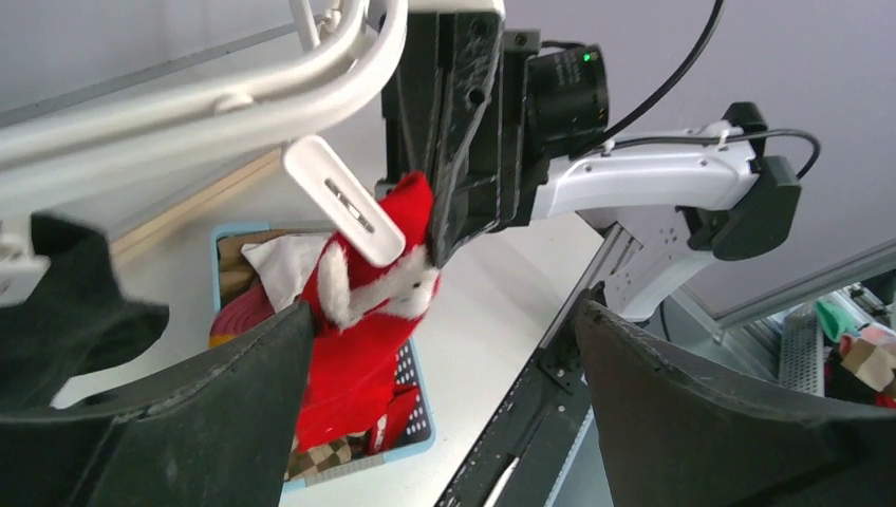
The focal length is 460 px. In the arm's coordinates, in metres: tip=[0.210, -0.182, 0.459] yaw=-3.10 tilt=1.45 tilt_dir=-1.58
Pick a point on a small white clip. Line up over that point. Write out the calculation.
Small white clip: at (315, 168)
Where the gripper would land: (291, 470)
Offset right in the picture: about -0.049 m, after correcting for the viewing angle (in raw pixels, the point is right of the landing spot)
Offset up in the picture: about 0.025 m
Picture right, in the arm's axes = (cos(yaw), sin(yaw)) = (cos(-3.10), sin(-3.10)) = (-0.999, -0.042)
Picture up, in the arm's axes = (-sin(yaw), cos(yaw)) = (0.042, -0.999)
Move = offset right * picture right + offset up * picture up = -0.049 * (-0.999, -0.042) + 0.025 * (0.042, -0.999) = (0.050, -0.023) m
Target = tip + move = (0.210, -0.182) + (0.050, -0.023) = (0.260, -0.205) m
Length of the move = sqrt(0.050^2 + (-0.023)^2) = 0.055 m
Lined up before moving (within 0.02 m)? 0.055 >= 0.02, so no
